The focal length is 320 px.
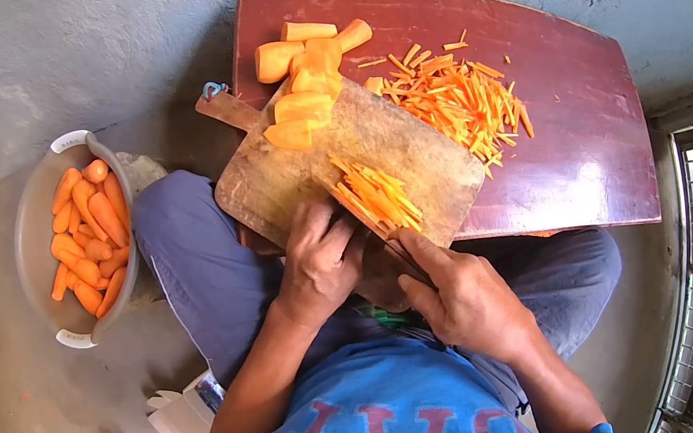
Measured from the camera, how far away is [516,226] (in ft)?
1.418

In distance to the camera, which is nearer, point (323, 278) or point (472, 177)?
point (323, 278)

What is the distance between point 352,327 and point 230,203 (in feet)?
0.788

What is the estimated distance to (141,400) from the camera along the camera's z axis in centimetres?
81.0

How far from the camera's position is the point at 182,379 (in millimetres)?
826

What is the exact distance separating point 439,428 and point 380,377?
0.281ft

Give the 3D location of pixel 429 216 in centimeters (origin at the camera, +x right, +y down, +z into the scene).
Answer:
(10.4, -0.1, 39.3)

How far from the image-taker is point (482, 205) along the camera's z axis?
43.0 cm

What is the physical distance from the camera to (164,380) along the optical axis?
823 mm

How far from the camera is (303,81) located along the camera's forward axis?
0.377 metres

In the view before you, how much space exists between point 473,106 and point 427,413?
380 mm

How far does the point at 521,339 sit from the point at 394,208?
0.208 meters

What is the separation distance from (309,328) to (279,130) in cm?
24.2

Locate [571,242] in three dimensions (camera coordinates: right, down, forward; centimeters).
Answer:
(37.7, 3.1, 43.4)

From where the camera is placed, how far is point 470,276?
253 millimetres

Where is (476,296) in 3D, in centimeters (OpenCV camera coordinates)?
(11.0, 6.5, 24.7)

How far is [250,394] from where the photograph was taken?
0.304m

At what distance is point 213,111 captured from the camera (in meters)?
0.397

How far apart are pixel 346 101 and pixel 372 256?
20.4 cm

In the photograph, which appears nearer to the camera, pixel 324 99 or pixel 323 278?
pixel 323 278
